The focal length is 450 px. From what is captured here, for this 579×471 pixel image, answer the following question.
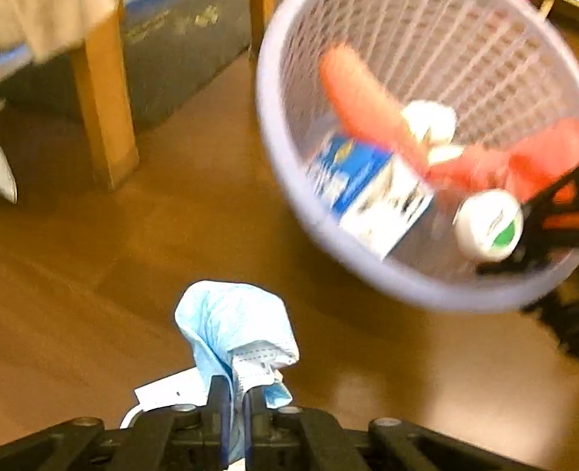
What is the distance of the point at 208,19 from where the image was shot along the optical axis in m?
0.858

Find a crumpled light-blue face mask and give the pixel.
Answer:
(236, 326)

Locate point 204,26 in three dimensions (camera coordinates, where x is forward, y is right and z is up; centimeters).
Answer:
(83.0, -15.9, 42.3)

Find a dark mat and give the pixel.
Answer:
(167, 45)

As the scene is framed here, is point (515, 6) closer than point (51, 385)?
Yes

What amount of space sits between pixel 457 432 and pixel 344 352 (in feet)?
0.388

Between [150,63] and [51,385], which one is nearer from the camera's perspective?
[51,385]

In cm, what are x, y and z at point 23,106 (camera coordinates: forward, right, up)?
(62.7, -42.7, 22.3)

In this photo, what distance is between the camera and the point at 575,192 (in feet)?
0.671

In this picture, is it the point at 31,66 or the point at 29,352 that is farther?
the point at 31,66

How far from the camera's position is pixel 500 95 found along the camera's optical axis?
0.325 metres

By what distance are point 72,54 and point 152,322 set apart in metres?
0.268

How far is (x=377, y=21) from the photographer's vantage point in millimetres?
296

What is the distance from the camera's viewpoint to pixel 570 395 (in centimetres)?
34.6

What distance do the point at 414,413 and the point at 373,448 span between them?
0.912ft

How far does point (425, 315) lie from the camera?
40.1 cm

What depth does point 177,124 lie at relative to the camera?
584 mm

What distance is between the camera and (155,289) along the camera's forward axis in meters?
0.401

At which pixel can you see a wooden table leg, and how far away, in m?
[106,106], 0.422 m

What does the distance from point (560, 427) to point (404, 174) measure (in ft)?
0.933
